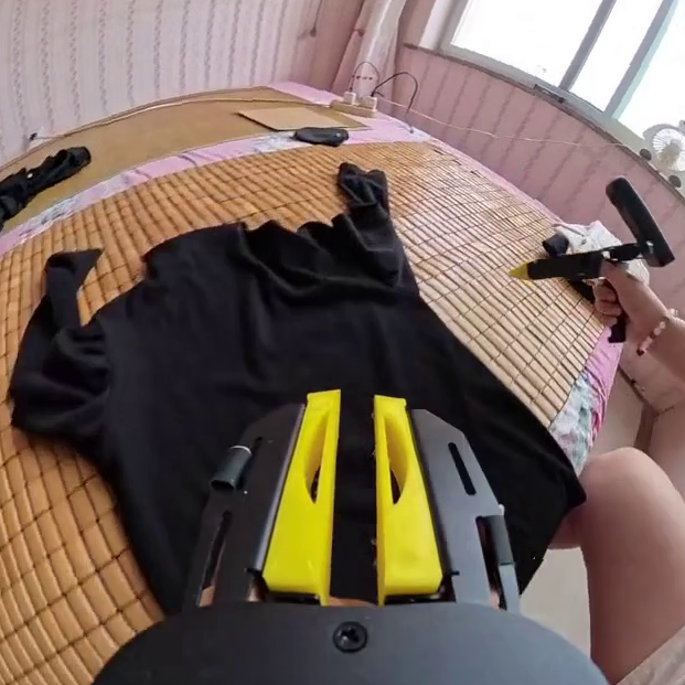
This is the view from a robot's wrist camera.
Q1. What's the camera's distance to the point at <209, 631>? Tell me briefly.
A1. 3.8 cm.

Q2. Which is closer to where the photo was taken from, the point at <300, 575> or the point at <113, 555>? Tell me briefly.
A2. It's the point at <300, 575>.

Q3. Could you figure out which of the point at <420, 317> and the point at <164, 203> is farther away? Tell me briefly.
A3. Looks like the point at <164, 203>.

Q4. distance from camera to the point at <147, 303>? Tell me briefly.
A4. About 36.0 cm from the camera.

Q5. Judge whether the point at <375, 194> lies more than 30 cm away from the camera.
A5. Yes.

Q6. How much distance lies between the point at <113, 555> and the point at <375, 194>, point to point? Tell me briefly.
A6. It comes to 72.4 cm.

